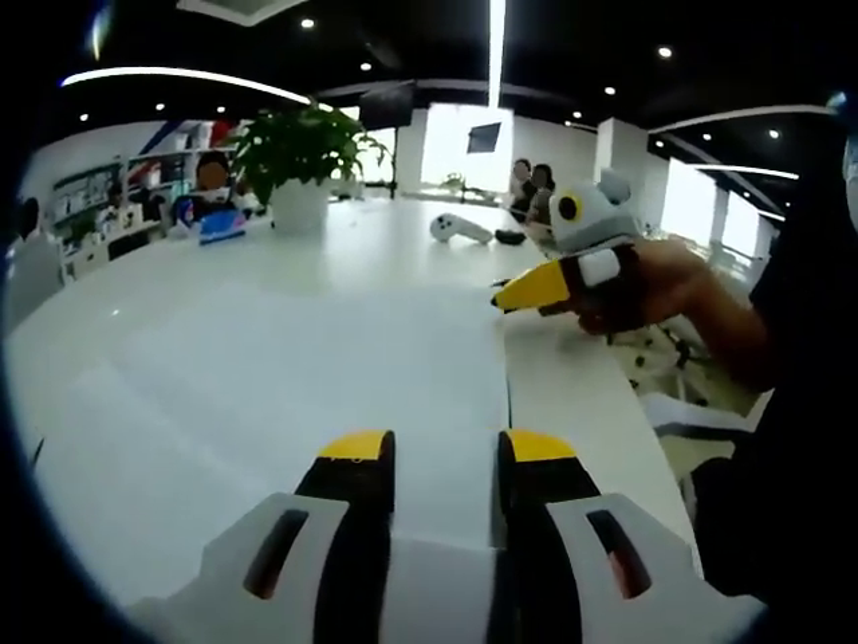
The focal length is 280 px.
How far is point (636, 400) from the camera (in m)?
0.165
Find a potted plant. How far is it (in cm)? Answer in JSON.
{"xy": [290, 153], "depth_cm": 45.4}
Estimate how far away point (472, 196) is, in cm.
323.2
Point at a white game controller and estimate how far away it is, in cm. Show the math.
Pixel: (448, 224)
Endpoints: (430, 226), (487, 230)
Apparent span = sqrt((487 - 430)^2 + (230 - 226)^2) = 57 px
True span ≈ 11.9 cm
Depth = focal length * true span / apparent span = 280 * 11.9 / 57 = 58.5 cm
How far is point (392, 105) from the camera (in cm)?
157.9
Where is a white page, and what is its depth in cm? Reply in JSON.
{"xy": [221, 401], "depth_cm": 13.0}
